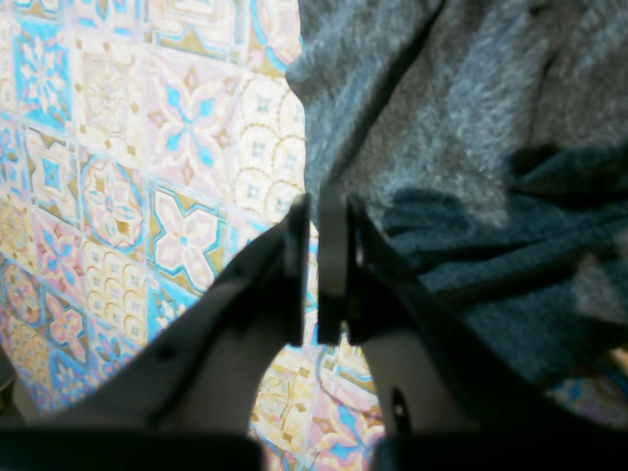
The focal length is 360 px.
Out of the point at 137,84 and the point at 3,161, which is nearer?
the point at 137,84

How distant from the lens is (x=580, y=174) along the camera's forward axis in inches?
5.75

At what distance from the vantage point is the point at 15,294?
483 mm

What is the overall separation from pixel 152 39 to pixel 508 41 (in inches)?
9.17

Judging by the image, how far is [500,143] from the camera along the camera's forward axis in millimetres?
145

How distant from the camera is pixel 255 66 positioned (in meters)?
0.223

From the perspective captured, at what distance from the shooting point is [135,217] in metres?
0.318

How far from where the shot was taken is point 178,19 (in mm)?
242

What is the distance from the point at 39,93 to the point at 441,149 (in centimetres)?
37.4

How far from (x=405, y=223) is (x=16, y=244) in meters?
0.486

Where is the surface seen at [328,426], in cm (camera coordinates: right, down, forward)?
(1.1, 14.2, 26.2)

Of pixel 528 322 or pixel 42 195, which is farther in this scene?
pixel 42 195

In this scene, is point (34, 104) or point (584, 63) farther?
point (34, 104)

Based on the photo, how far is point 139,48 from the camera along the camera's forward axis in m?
0.266

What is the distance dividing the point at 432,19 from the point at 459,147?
6.1cm

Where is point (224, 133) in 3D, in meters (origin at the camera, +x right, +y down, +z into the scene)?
(-0.062, -0.070, 0.248)

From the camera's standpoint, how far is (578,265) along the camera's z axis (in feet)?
0.522

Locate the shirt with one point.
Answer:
(523, 150)
